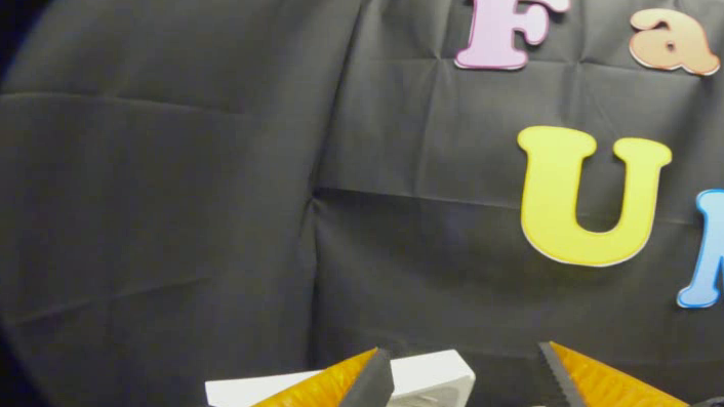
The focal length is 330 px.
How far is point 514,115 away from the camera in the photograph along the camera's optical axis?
0.66 m

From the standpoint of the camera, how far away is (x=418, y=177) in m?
0.77

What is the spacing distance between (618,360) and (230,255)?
926 mm

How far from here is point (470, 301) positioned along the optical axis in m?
0.69

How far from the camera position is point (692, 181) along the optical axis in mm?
431

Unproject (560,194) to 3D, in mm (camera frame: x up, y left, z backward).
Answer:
(25, -412, -593)

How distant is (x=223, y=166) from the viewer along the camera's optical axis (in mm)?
658

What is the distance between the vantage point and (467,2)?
727mm

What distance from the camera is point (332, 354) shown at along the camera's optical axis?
88.2 cm

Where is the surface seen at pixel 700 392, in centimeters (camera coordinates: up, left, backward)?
(-56.8, -78.8, -33.5)

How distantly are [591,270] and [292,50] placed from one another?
0.91 metres

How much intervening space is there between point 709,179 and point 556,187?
0.39m

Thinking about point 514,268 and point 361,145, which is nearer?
point 514,268

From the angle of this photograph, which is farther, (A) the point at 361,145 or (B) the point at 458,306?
(A) the point at 361,145

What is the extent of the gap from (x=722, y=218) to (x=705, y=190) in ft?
0.31

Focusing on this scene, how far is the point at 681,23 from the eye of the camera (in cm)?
41.2

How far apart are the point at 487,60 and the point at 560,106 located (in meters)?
0.22

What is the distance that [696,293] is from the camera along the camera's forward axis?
409 millimetres

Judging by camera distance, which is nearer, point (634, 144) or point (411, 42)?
point (634, 144)

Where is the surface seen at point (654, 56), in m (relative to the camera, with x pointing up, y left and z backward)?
(0.433, -0.667, -0.477)

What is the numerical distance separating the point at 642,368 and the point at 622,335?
0.428 ft
